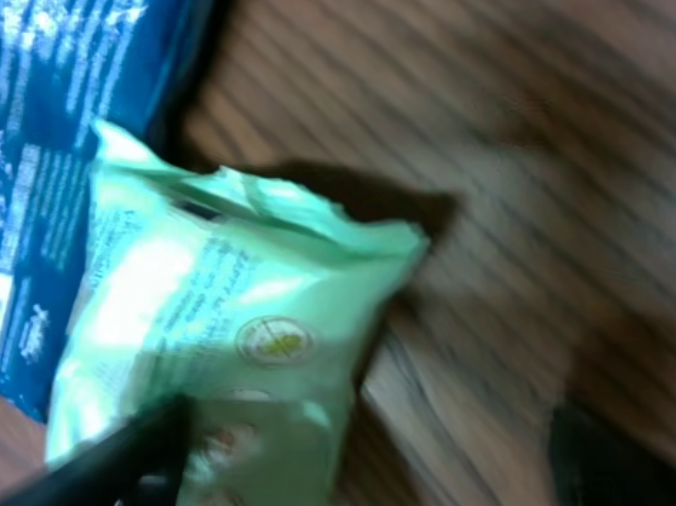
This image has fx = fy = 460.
Okay so which is closer to the fingers, the blue packet at (39,62) or the green packet at (238,280)?
Answer:
the green packet
